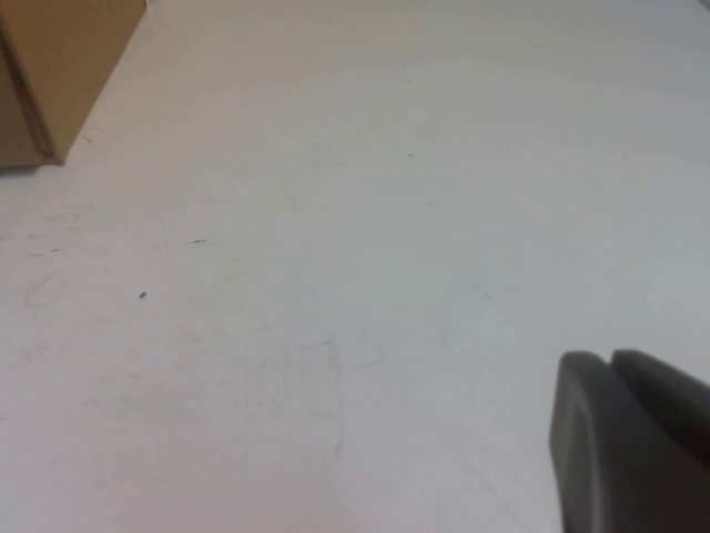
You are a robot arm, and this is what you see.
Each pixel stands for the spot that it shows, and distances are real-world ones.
The straight-line distance between the spot at pixel (x=69, y=237) and the spot at pixel (x=149, y=395) is 13.4 centimeters.
Out of the spot at pixel (x=480, y=408) and the spot at pixel (x=275, y=109), the one further from the camera is the spot at pixel (x=275, y=109).
The z-distance from the camera to the spot at pixel (x=525, y=239) is 35.1 centimeters.
The vector from the spot at pixel (x=525, y=239) to the spot at pixel (x=275, y=109) has a length of 21.4 centimeters.
Between the spot at pixel (x=149, y=395) and the spot at pixel (x=69, y=237), the lens is nearest to the spot at pixel (x=149, y=395).
